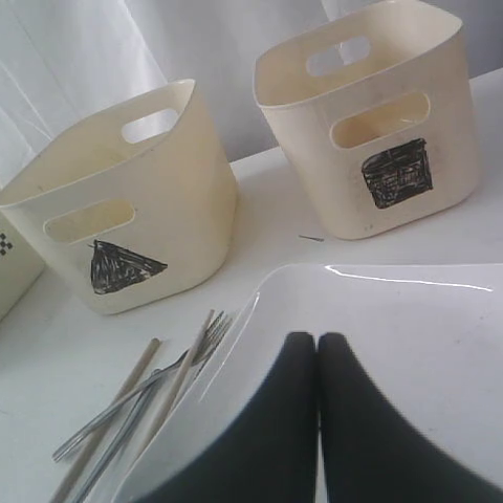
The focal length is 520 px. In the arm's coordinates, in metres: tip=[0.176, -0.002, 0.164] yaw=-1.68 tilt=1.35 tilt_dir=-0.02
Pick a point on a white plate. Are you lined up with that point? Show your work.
White plate: at (469, 346)
Spot straight below the gripper: below the image
Error right in the image ≈ 0.043 m
Error up in the image ≈ 0.148 m
Image right, in the arm's axes = (cos(yaw), sin(yaw)) = (cos(-1.68), sin(-1.68)) = (-0.109, -0.994)
Image up, in the arm's axes = (-sin(yaw), cos(yaw)) = (0.994, -0.109)
Move = error right * image right + error up * image up = 0.043 * (-0.109, -0.994) + 0.148 * (0.994, -0.109) = (0.142, -0.059) m
New position = tip + move = (0.176, -0.002) + (0.142, -0.059) = (0.318, -0.061) m
Length of the move = sqrt(0.142^2 + (-0.059)^2) = 0.154 m
Lined up (within 0.02 m)? 0.154 >= 0.02, so no
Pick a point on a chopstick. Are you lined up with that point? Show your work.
Chopstick: at (75, 471)
Spot straight below the gripper: below the image
Error right in the image ≈ -0.237 m
Error up in the image ≈ 0.128 m
Image right, in the arm's axes = (cos(yaw), sin(yaw)) = (cos(-1.68), sin(-1.68)) = (-0.109, -0.994)
Image up, in the arm's axes = (-sin(yaw), cos(yaw)) = (0.994, -0.109)
Move = error right * image right + error up * image up = -0.237 * (-0.109, -0.994) + 0.128 * (0.994, -0.109) = (0.153, 0.222) m
New position = tip + move = (0.176, -0.002) + (0.153, 0.222) = (0.329, 0.220) m
Length of the move = sqrt(0.153^2 + 0.222^2) = 0.270 m
Lined up (within 0.02 m)? 0.270 >= 0.02, so no
